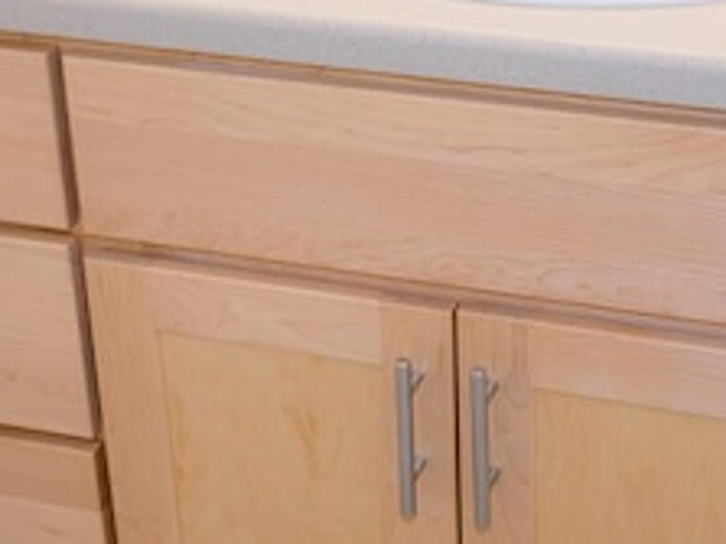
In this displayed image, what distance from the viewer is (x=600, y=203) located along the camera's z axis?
4.57 feet

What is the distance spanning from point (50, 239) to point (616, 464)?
1.50ft

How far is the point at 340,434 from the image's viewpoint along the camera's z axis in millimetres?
1563

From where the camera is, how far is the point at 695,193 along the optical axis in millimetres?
1367

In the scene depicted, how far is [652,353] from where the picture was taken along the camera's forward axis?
56.4 inches

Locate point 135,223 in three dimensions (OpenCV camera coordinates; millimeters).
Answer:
(-168, -36, 1541)

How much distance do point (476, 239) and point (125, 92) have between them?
0.90 ft

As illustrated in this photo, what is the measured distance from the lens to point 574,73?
1350 millimetres

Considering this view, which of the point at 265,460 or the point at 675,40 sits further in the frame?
the point at 265,460

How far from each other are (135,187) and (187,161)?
0.05 meters

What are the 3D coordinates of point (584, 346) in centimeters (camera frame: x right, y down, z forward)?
(15, 5, 145)

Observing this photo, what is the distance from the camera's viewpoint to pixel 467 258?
145cm

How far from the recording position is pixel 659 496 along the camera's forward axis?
4.87ft

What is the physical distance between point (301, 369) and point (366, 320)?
0.08m

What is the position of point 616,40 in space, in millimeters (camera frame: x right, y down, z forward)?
(163, -148, 1344)

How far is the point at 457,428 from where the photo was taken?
1.52m

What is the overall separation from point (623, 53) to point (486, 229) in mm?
170

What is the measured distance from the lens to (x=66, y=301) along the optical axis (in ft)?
5.22

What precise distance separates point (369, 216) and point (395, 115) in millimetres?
84
